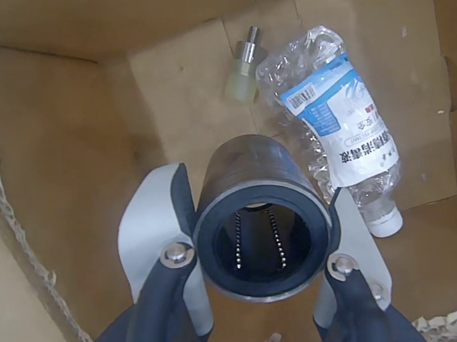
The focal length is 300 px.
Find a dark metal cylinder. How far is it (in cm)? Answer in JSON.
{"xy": [261, 234], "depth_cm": 12.4}
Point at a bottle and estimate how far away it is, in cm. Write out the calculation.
Location: (335, 130)
Opposite edges: (289, 43), (386, 235)
Apparent size = √((386 - 289)² + (235 - 43)²) = 215 px
Real size ≈ 17.2 cm
Distance = focal length · real size / apparent size = 300 · 17.2 / 215 = 24.0 cm
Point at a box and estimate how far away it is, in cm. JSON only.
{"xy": [74, 40], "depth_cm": 18.9}
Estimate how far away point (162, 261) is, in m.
0.089
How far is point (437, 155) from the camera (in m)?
0.285
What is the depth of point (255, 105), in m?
0.272
